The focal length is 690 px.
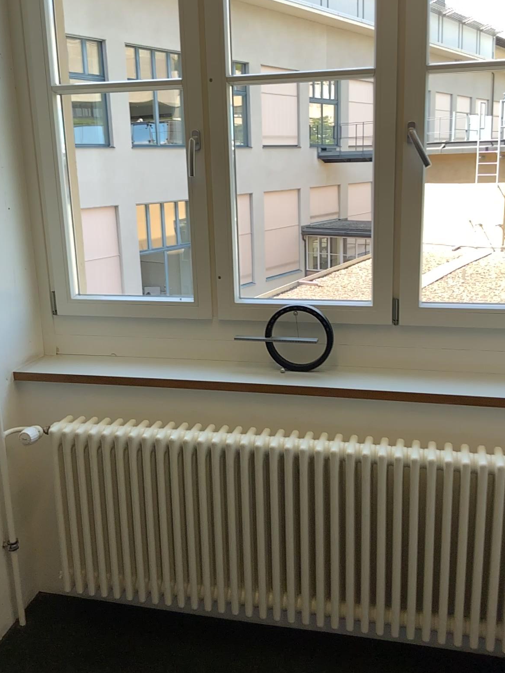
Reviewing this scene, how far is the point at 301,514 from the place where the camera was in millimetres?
2149

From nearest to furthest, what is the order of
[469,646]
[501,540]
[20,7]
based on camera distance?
[501,540]
[469,646]
[20,7]

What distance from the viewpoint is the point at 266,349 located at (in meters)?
2.38

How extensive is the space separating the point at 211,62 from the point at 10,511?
65.1 inches

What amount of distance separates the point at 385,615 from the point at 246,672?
1.57 feet

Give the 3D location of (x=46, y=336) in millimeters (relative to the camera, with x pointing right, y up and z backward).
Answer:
(-757, -1, -2532)

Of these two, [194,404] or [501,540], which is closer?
[501,540]

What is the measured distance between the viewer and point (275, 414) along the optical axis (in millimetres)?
2195

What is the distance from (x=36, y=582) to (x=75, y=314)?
0.95 meters

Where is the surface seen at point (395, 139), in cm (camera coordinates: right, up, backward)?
(44, 60, -207)

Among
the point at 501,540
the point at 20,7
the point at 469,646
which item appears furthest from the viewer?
the point at 20,7

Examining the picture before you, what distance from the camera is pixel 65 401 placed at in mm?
2407

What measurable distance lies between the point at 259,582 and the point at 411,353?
884 millimetres

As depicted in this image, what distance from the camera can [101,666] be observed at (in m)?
2.25

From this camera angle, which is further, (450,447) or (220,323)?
(220,323)

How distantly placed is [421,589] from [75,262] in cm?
172

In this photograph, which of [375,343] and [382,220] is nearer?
[382,220]

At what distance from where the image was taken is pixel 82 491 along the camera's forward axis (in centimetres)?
229

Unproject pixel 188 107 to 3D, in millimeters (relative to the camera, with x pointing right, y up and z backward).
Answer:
(-203, 727, -2155)

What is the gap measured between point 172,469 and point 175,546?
28 cm

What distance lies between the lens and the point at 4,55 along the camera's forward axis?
2.27 meters

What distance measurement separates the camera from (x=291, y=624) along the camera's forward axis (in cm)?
234

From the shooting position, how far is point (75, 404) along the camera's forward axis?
2.40 m
